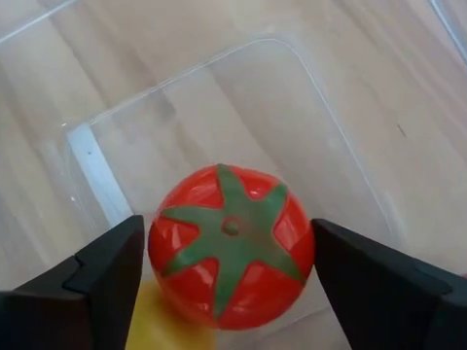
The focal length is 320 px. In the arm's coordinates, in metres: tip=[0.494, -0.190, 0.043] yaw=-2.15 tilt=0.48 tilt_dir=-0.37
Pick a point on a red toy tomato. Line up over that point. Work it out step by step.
Red toy tomato: at (231, 241)
Where the gripper would land: (225, 231)
Error right in the picture ≈ 0.001 m
Error up in the picture ≈ -0.002 m
Picture right, in the arm's axes = (cos(yaw), sin(yaw)) = (cos(-2.15), sin(-2.15)) = (-0.547, -0.837)
Picture up, in the arm's axes = (-sin(yaw), cos(yaw)) = (0.837, -0.547)
Move = error right · picture right + error up · picture up = 0.001 · (-0.547, -0.837) + (-0.002) · (0.837, -0.547) = (-0.002, 0.000) m
New position = tip + move = (0.494, -0.190) + (-0.002, 0.000) = (0.492, -0.190) m
Length of the move = √((-0.002)² + 0.000²) = 0.002 m
Lined up already (within 0.02 m)? 0.002 < 0.02, so yes
